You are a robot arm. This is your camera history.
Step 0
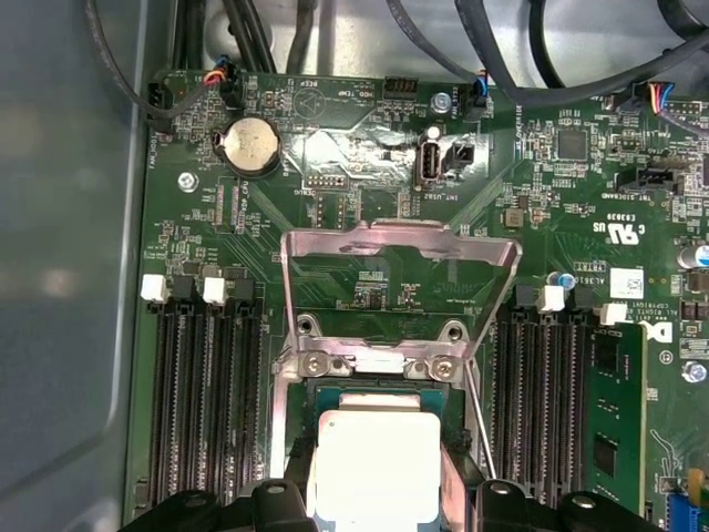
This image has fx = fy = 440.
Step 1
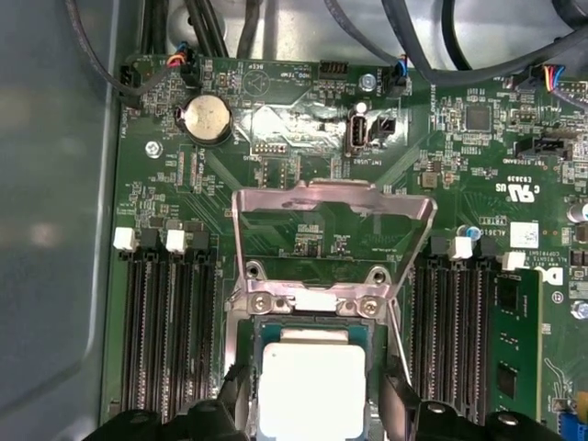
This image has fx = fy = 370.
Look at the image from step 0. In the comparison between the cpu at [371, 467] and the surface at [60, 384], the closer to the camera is the surface at [60, 384].
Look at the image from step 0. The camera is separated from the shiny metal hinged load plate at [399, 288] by 7 inches.
